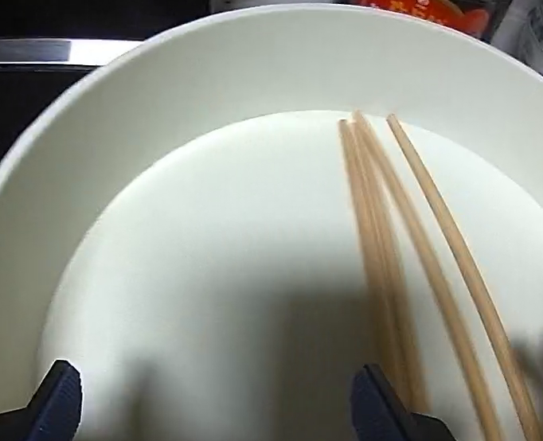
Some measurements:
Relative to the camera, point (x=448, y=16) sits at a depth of 21.8 centimeters.
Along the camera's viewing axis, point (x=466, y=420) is 17.0 centimeters out.
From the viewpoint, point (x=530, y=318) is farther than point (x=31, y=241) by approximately 5.4 centimeters.
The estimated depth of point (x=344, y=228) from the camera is 20.6 centimeters.
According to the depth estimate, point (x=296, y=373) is 17.0 centimeters from the camera.
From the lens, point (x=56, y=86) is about 25.7 centimeters away.
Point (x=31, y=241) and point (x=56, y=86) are 14.7 centimeters apart.
